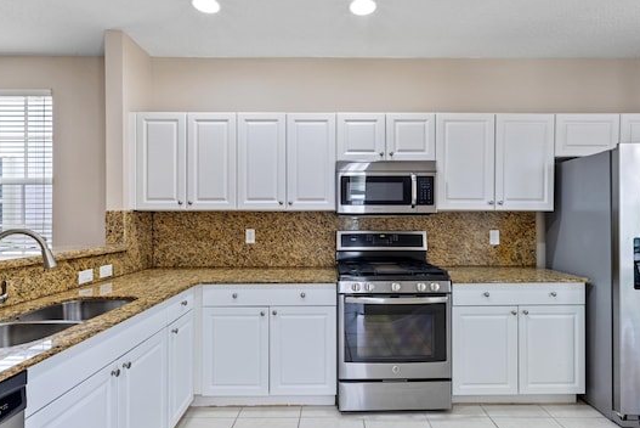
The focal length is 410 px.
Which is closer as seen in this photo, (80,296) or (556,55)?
(80,296)

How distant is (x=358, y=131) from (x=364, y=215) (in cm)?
66

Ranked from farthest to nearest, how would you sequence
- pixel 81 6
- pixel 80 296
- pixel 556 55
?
pixel 556 55
pixel 81 6
pixel 80 296

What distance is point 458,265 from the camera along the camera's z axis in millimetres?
3394

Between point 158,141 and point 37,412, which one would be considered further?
point 158,141

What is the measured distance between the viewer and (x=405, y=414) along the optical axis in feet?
8.90

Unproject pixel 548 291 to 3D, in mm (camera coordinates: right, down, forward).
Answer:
(1589, 536, 2786)

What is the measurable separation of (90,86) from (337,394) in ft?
10.3

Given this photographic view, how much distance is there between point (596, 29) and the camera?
2866 mm

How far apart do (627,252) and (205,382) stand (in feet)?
9.31

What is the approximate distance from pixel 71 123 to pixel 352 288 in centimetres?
271

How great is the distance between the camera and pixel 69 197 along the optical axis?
3.47 meters

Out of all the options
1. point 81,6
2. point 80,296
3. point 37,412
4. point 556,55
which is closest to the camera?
point 37,412

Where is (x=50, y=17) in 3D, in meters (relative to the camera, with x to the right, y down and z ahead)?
(-1.81, -1.32, 2.84)

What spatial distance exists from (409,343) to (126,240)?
2.17 meters

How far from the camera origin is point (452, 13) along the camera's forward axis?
268cm

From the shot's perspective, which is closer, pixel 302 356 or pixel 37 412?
pixel 37 412

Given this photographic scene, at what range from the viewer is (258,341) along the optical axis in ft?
9.17

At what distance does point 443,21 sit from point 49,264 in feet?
8.88

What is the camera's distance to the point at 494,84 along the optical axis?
3421 mm

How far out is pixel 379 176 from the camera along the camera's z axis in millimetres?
3019

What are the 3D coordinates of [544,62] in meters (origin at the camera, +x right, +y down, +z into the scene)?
(1.90, -1.27, 3.40)

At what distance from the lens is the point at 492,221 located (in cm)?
341
